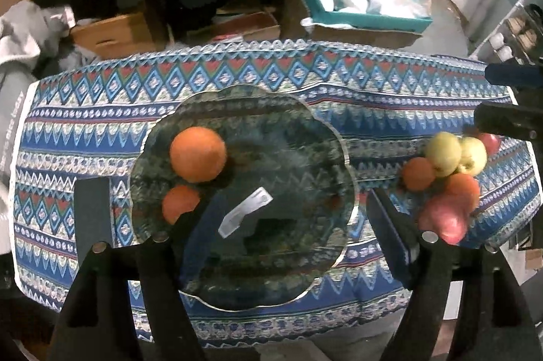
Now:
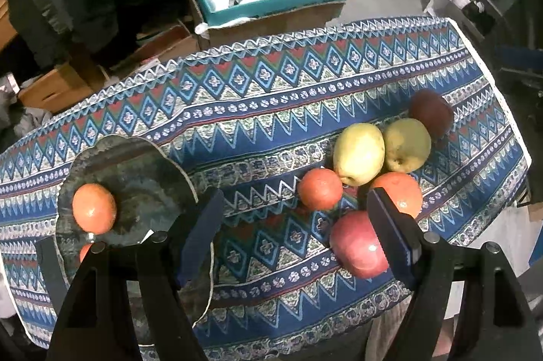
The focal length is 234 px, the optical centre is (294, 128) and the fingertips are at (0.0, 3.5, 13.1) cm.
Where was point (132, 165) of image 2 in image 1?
[252, 122]
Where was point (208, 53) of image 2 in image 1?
[335, 44]
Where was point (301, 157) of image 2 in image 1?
[401, 148]
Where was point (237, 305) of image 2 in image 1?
[340, 267]
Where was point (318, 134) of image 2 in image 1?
[411, 134]
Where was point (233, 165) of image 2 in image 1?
[358, 141]
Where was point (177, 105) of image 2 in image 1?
[309, 80]
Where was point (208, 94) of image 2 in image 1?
[339, 79]
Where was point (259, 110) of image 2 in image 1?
[374, 103]
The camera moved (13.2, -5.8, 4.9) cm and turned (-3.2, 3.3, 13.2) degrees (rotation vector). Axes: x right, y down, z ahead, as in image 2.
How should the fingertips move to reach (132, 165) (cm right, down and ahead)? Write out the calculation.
In image 1: (252, 122)
Lens distortion: too large to triangulate
Depth ≈ 22.3 cm
Right of the camera ≈ -18.9 cm
Down from the camera ≈ 4.4 cm
Offset = (right, down, depth) − fingertips = (-18.9, 4.4, 22.3) − (0.0, 3.5, 13.1) = (-18.9, 0.9, 9.2) cm
Between the fingers? no
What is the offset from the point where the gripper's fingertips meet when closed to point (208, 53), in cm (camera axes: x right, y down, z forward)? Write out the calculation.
In image 1: (335, 44)
Lens distortion: too large to triangulate
Depth ≈ 29.8 cm
Right of the camera ≈ -12.0 cm
Down from the camera ≈ -10.4 cm
Offset = (right, down, depth) − fingertips = (-12.0, -10.4, 29.8) − (0.0, 3.5, 13.1) = (-12.0, -13.9, 16.7) cm
Between the fingers? no
